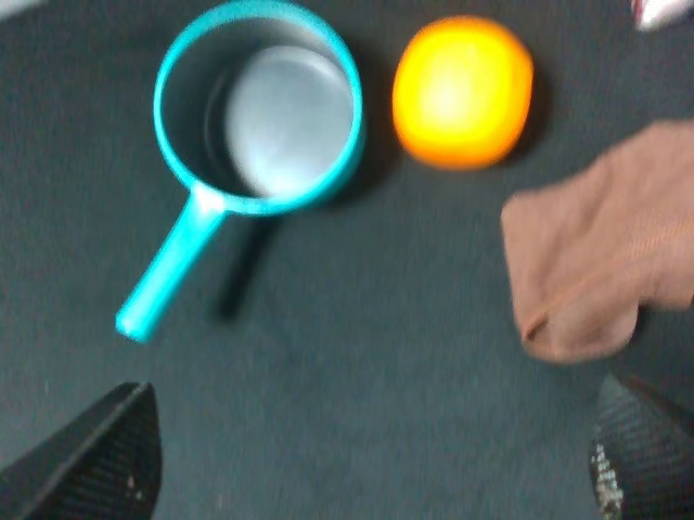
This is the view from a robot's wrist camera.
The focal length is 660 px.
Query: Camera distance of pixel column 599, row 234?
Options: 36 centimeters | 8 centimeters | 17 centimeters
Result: 36 centimeters
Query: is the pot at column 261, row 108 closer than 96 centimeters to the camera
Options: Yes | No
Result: Yes
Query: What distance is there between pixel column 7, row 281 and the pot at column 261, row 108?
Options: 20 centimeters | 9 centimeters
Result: 20 centimeters
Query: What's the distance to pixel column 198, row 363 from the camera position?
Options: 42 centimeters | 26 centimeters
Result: 42 centimeters
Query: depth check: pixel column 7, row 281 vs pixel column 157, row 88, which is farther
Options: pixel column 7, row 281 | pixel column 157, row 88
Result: pixel column 7, row 281
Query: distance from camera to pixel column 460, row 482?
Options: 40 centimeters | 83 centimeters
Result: 40 centimeters
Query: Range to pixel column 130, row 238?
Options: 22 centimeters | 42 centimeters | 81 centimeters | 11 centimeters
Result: 42 centimeters
